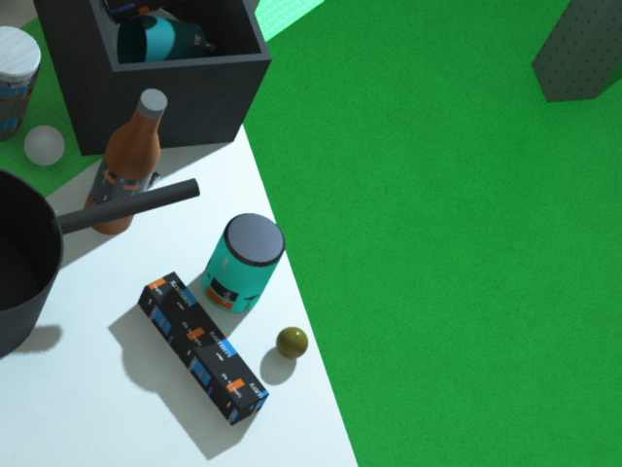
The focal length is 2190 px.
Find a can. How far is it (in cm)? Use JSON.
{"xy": [243, 262], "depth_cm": 250.8}
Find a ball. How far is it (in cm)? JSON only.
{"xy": [44, 145], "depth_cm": 259.1}
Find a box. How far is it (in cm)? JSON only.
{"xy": [202, 348], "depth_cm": 250.8}
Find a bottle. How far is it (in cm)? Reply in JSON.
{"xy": [128, 160], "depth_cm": 248.7}
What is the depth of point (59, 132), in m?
2.613
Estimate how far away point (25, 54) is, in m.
2.538
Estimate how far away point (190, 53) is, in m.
2.676
